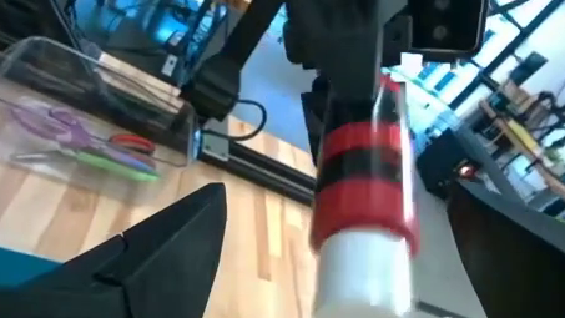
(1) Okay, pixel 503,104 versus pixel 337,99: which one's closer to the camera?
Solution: Should be pixel 337,99.
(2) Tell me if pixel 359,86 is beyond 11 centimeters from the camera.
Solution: yes
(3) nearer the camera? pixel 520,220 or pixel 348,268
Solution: Pretty sure it's pixel 520,220.
